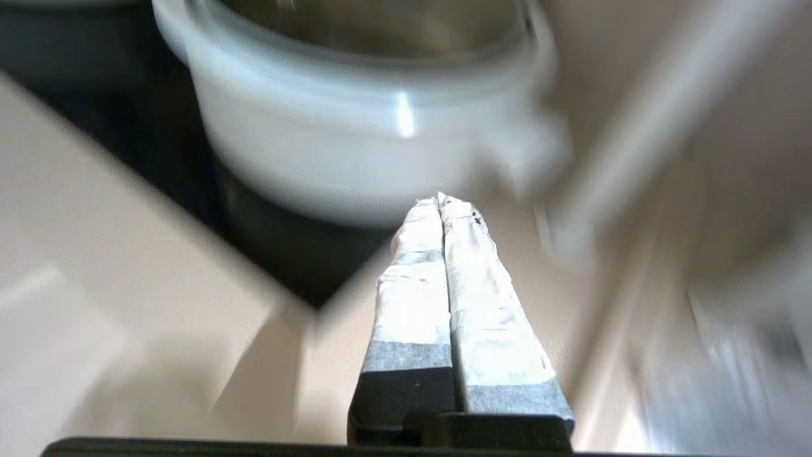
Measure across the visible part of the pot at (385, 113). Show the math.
Actual size ≈ 26.2 cm
Endpoints: (202, 113), (528, 113)
Size in the image = 528 - 202 = 326 px
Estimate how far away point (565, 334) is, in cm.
28.9
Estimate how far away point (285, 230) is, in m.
0.316
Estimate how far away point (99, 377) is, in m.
0.221
